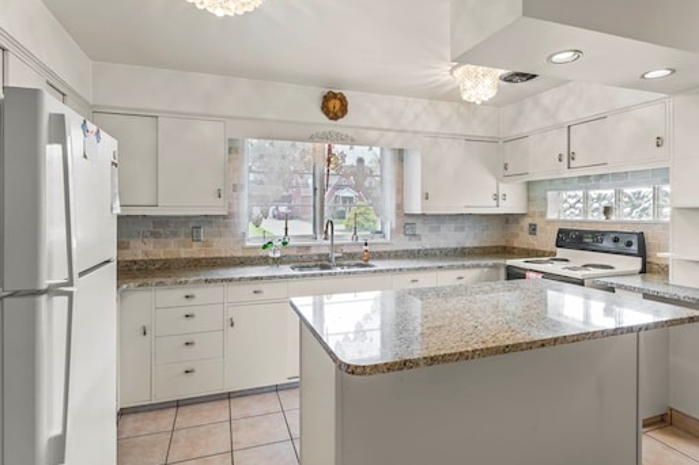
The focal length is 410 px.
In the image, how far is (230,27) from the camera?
2.28 m

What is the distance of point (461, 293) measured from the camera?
210cm

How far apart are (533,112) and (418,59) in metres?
1.52

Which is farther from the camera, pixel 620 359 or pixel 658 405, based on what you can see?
pixel 658 405

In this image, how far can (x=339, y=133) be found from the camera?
347 cm

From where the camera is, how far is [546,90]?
11.2 ft

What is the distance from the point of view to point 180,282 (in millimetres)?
2813

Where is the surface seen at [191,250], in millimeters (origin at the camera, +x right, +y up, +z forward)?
(-1292, -146, 3382)

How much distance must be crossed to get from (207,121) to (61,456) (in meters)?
2.49

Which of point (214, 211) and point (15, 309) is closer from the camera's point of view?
point (15, 309)

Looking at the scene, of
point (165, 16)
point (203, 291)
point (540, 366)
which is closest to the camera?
point (540, 366)

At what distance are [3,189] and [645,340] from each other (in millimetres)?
3151

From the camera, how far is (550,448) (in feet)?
5.63

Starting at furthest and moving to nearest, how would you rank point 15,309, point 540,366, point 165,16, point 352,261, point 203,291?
point 352,261, point 203,291, point 165,16, point 540,366, point 15,309

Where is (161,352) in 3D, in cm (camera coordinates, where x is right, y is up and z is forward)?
(-128, -82, 286)

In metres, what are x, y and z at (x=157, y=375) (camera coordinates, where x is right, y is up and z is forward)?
(-1.31, -0.97, 2.85)

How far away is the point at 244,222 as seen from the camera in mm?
3538

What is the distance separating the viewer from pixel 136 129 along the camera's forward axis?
2991 mm

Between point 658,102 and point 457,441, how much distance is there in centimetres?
252

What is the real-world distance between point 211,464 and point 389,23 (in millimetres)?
2583

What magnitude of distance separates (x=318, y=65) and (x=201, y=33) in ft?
2.65

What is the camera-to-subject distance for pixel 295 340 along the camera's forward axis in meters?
3.12

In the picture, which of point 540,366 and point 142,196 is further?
point 142,196
